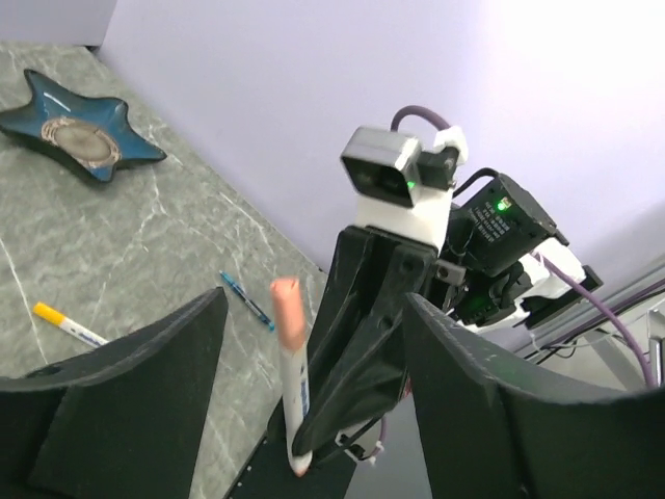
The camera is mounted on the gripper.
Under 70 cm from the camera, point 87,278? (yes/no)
yes

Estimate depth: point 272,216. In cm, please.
82 cm

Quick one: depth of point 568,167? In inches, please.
25 in

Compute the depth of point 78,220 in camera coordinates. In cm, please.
52 cm

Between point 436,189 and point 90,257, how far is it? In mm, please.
445 mm

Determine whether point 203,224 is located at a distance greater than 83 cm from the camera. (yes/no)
no

